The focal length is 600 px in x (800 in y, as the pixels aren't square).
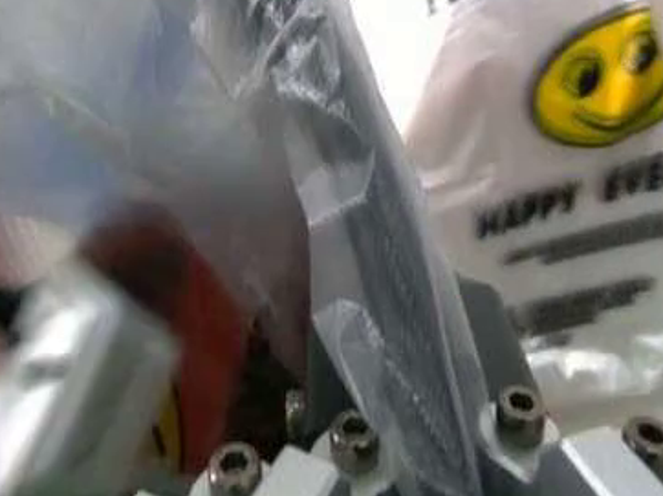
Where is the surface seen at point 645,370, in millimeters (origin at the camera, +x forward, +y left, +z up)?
(420, -221, -65)

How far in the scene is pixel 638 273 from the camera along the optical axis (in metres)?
0.412

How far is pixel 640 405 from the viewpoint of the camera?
0.416 metres

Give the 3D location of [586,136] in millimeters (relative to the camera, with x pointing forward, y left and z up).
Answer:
(400, -170, 56)

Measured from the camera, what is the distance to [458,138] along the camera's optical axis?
0.436 meters

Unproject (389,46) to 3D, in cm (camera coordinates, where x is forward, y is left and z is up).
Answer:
(45.3, -4.3, 11.3)

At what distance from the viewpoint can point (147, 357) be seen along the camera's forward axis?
15.8 centimetres

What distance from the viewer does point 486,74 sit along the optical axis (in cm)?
41.5

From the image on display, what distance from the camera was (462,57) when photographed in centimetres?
41.9

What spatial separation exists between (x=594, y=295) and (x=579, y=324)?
0.065 feet

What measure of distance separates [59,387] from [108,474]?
0.085ft

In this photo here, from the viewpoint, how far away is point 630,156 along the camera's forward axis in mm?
397

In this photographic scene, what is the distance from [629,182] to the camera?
1.321 ft

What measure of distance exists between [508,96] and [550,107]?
2.8 cm

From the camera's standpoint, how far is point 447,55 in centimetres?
42.4
